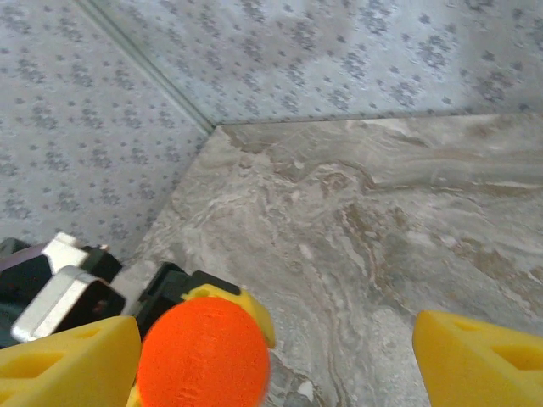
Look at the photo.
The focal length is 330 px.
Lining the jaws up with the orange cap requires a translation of 27 millimetres to the left and 33 millimetres down.
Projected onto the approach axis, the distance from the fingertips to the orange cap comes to 20 millimetres.
